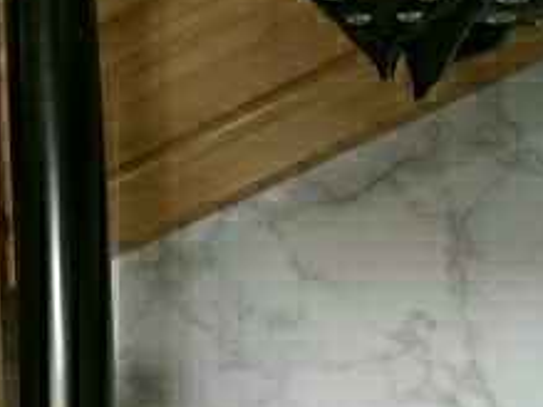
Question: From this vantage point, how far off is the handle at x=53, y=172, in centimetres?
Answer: 17.7 centimeters

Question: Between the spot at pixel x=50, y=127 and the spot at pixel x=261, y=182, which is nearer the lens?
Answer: the spot at pixel x=50, y=127

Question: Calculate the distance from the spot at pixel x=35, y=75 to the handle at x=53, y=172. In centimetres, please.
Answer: 2.3 centimeters

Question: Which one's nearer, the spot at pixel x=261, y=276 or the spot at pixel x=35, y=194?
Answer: the spot at pixel x=35, y=194

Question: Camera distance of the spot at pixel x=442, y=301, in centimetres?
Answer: 24.4 centimeters

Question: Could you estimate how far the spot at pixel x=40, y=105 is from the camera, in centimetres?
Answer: 17.8 centimeters

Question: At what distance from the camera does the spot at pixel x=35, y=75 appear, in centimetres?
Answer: 17.8 centimeters

